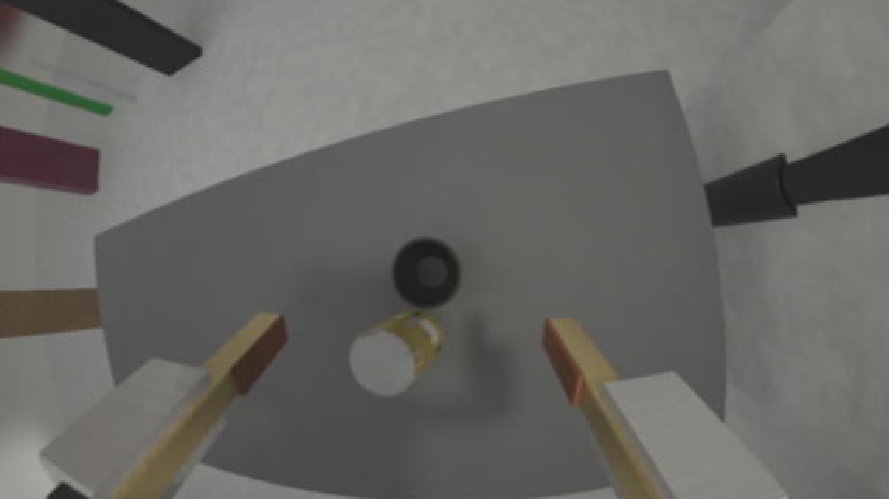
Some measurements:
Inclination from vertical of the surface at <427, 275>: 89 degrees
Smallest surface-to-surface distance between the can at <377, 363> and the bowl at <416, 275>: 0.3 inches
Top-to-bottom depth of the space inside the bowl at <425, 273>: 1.0 inches
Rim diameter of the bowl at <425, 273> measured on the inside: 2.9 inches
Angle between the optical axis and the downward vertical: 13 degrees
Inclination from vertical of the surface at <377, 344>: 90 degrees
